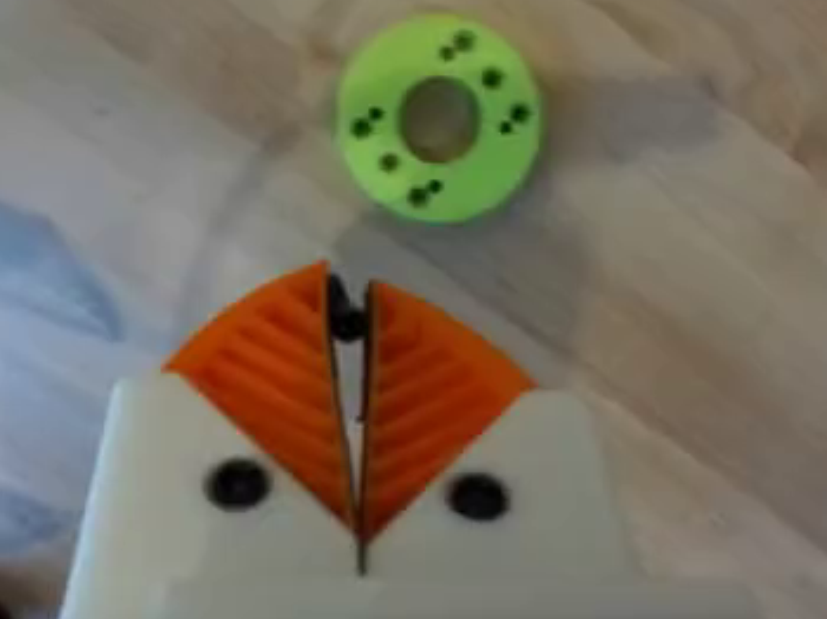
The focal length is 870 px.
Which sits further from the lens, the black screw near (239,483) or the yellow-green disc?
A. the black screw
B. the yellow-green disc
B

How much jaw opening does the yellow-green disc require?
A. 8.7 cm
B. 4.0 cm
A

